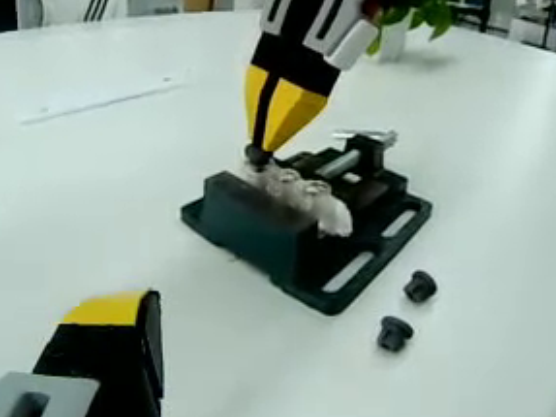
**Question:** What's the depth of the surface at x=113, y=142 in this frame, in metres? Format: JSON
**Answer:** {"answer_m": 0.404}

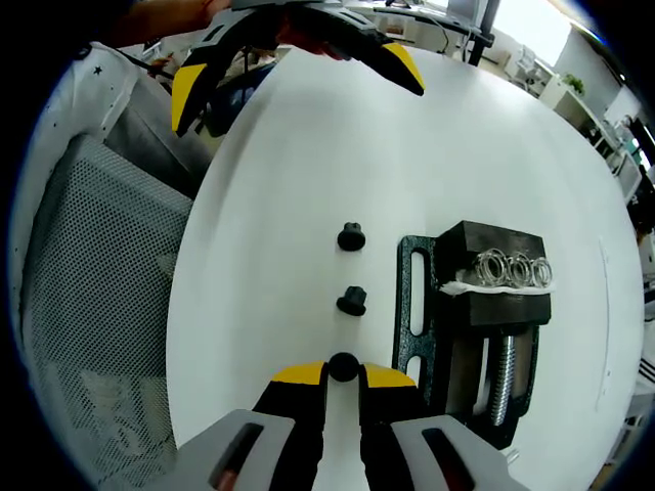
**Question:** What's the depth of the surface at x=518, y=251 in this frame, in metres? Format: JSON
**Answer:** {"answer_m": 0.097}

